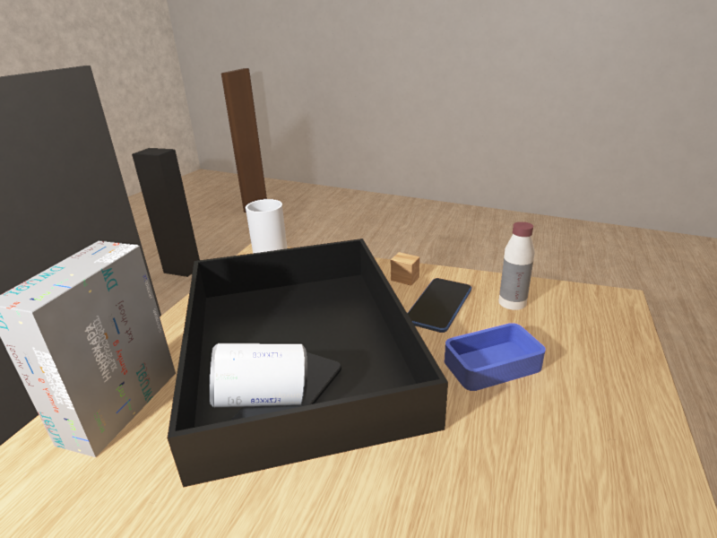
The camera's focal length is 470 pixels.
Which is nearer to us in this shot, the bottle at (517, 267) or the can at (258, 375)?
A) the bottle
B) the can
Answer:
B
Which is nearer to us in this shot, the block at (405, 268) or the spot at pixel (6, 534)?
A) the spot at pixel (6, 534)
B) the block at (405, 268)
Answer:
A
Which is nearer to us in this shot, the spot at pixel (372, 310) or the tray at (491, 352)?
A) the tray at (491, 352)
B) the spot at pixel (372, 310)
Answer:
A
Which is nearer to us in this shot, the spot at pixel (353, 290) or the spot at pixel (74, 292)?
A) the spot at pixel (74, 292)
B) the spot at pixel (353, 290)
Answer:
A
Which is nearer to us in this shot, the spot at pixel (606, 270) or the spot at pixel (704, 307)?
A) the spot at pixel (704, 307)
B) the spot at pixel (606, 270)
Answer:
A
